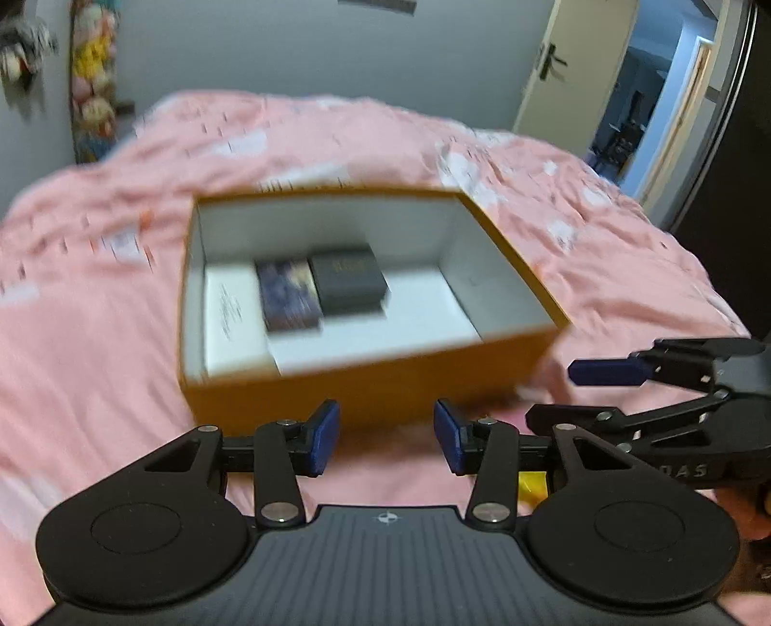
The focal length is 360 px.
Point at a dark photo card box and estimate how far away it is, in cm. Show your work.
Position in the image: (349, 279)
Endpoints: (315, 285), (383, 277)
Span in pixels = √((383 - 315)² + (285 - 277)²) = 68 px
Actual span ≈ 7.5 cm
Depth = focal length × actual span / span in pixels = 360 × 7.5 / 68 = 39.7 cm
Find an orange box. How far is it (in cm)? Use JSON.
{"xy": [467, 322], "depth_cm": 41.5}
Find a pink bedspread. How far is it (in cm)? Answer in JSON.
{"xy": [89, 394], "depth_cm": 17.8}
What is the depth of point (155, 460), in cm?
6.9
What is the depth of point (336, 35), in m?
1.42
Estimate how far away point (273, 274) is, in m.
0.37
